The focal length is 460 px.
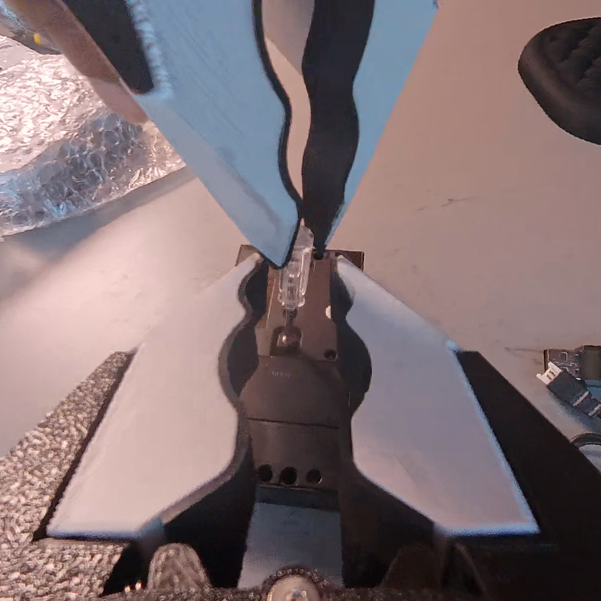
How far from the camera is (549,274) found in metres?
0.223

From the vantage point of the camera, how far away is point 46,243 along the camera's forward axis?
25.1 centimetres

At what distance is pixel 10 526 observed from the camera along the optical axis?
6.3 centimetres

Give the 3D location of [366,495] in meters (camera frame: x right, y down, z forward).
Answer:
(0.010, 0.030, 0.070)

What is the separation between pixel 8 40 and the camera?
13.98 inches

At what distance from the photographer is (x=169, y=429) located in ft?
0.256

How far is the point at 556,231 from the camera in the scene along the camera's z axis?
0.784 ft

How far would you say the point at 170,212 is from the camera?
10.28 inches

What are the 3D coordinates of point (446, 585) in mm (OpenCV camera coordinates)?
(20, 40, 63)

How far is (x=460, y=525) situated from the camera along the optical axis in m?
0.063

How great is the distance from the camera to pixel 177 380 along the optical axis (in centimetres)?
8.9
